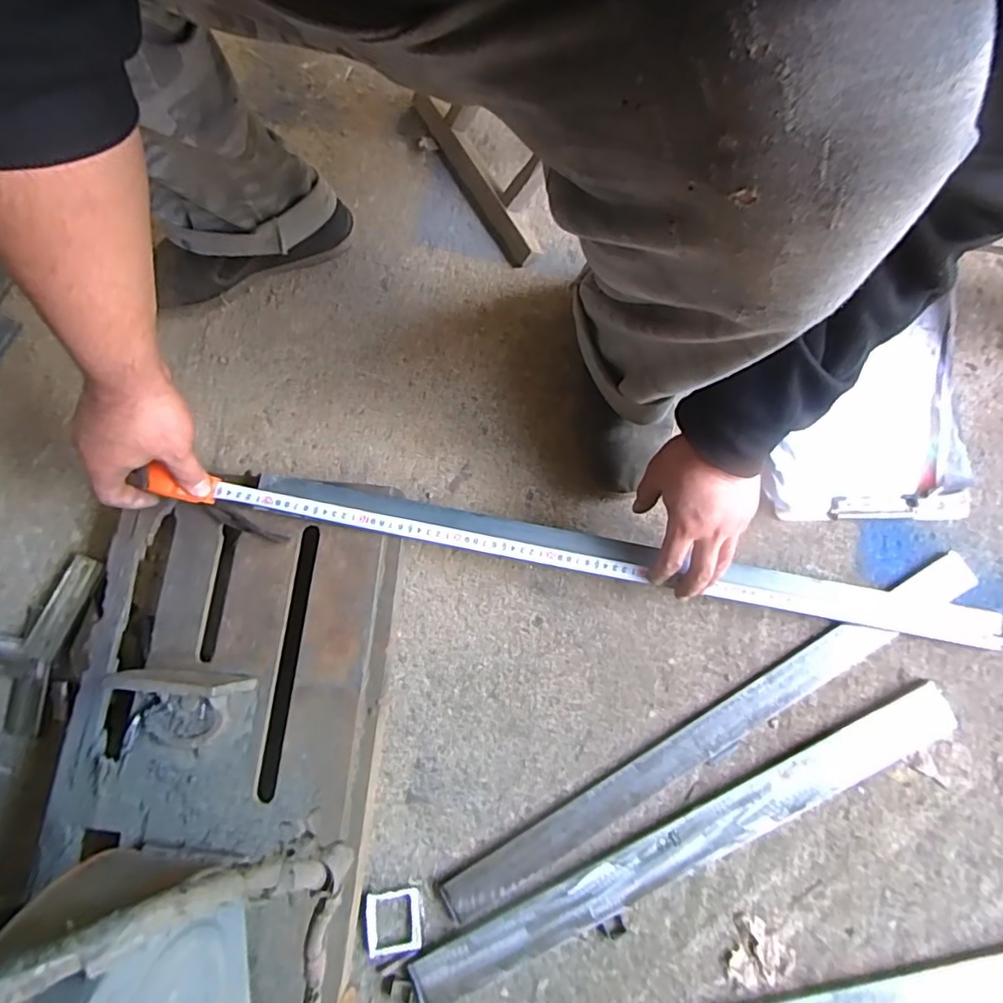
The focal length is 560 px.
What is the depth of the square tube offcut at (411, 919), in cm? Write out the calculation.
Opposite edges: (391, 889), (391, 962)
True size ≈ 7.2 cm
Size in pixels = 962 − 889 = 73 px
Distance from the camera = focal length × true size / size in pixels = 560 × 7.2 / 73 = 55.2 cm
